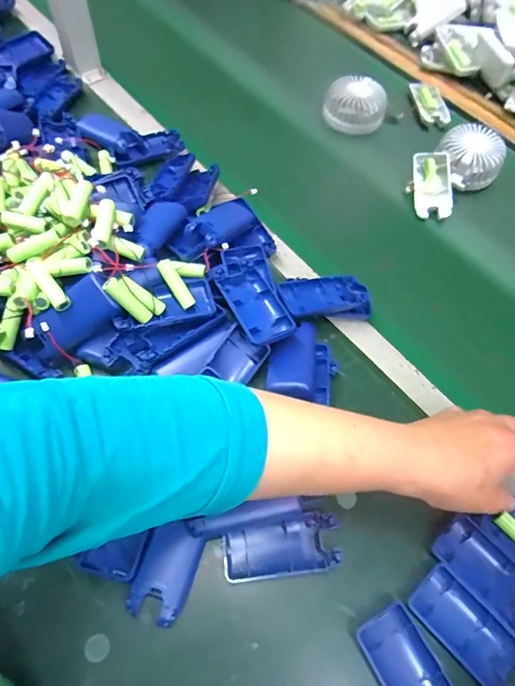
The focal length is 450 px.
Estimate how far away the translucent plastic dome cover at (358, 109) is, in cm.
64.5
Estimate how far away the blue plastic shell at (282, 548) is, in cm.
37.0
